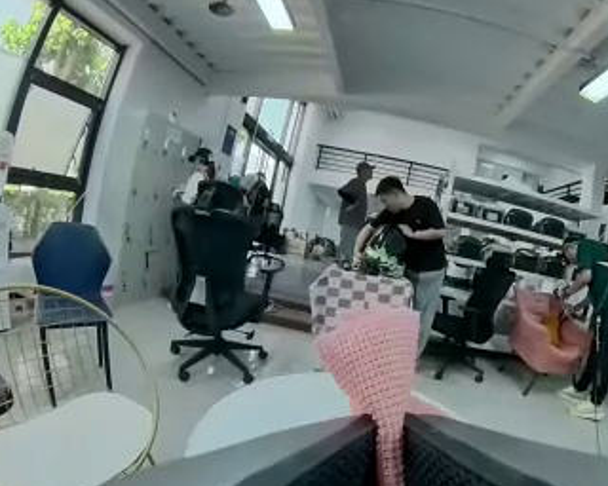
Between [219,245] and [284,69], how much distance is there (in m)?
2.642

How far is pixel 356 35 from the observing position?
7.449 ft

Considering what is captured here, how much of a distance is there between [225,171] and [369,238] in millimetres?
3063

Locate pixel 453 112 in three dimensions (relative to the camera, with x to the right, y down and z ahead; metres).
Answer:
(1.561, -1.492, 2.764)

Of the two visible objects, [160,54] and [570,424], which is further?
[160,54]

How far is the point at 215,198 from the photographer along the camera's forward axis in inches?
59.99

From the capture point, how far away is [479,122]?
269.0 centimetres

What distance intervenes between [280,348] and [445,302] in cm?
149.8

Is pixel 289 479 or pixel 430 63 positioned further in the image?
pixel 430 63

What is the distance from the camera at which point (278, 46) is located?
2.773 meters

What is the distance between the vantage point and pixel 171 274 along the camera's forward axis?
320.0 centimetres

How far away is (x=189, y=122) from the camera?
11.471 ft

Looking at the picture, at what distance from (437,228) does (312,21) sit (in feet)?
6.925

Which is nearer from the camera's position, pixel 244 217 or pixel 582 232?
pixel 244 217

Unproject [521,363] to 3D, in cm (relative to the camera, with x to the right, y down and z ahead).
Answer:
(205.5, 116.9, 209.3)

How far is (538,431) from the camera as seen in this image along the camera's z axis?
1.148 metres

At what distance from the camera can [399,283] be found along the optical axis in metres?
1.781

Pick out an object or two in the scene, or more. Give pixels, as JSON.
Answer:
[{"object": "cloth", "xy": [384, 411]}]
